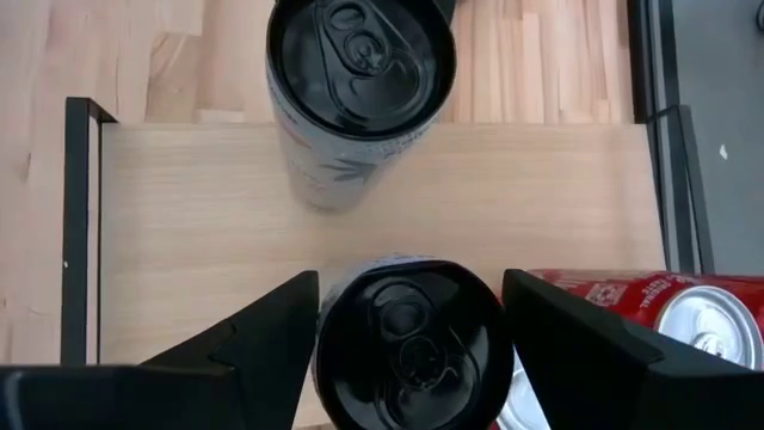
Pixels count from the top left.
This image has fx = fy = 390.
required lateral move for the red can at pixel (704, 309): Right.
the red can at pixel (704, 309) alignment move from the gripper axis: 4.9 in to the right, 1.4 in down.
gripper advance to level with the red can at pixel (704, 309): 1.6 in.
